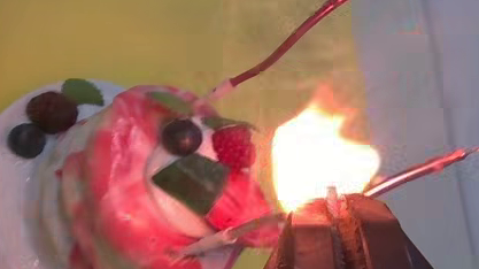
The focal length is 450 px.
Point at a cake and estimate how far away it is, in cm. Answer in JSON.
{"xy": [149, 175], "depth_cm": 15.6}
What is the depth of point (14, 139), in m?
0.180
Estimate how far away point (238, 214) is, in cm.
17.0
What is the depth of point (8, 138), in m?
0.179
